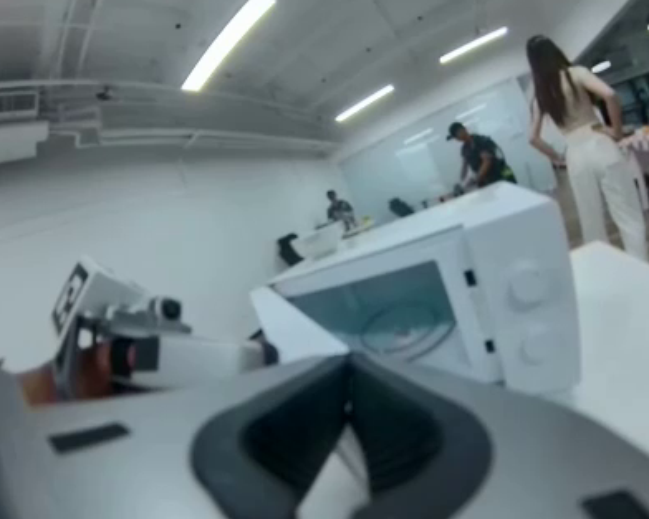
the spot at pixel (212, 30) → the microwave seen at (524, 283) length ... 3.6m
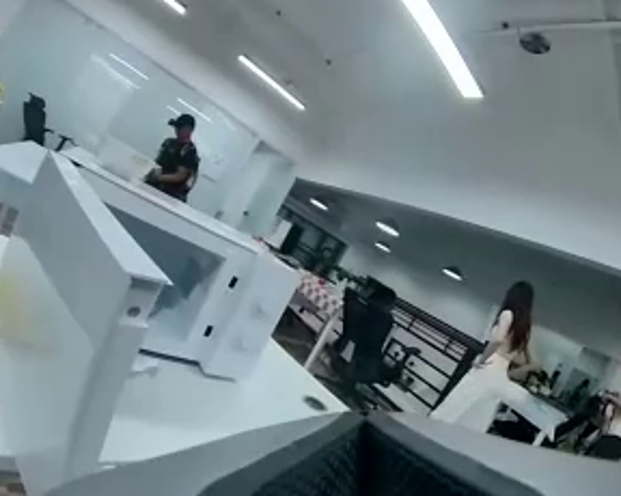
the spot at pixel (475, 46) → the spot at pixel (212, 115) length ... 4.2m
